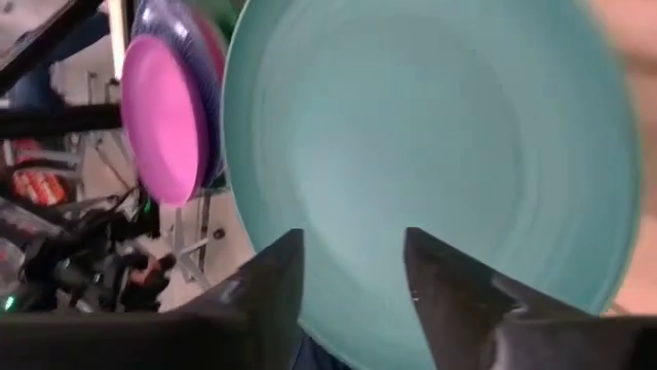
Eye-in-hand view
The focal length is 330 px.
[request] What's the depth of pixel x=320, y=242 in this frame, in cm? Just the number.
[reply] 27.3
[request] Where along the depth axis is pixel x=48, y=272, counting from the camera, in cm? Just the number.
[reply] 51.7
[request] what depth is pixel x=612, y=19 at
Measure in cm. Just the number.
[reply] 16.1
[request] what is distance between pixel x=612, y=19 and pixel x=233, y=155
Measure in cm. Just the number.
[reply] 25.3
[request] camera distance: pixel x=233, y=155 less than pixel x=416, y=184? Yes or no?
[reply] No.
[request] Pixel x=28, y=113 and pixel x=383, y=227: which one is nearer to the camera?
[reply] pixel x=383, y=227
